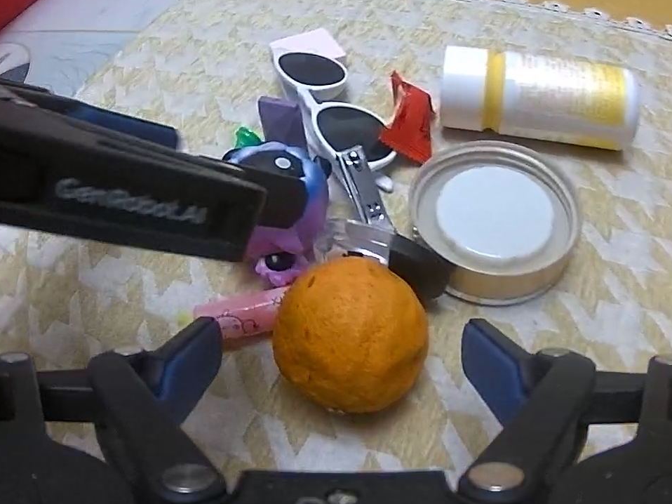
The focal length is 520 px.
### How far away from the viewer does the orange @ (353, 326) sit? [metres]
It's 0.16 metres away.

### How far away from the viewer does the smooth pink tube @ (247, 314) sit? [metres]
It's 0.20 metres away.

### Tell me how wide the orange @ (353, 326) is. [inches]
Around 2 inches, I'd say.

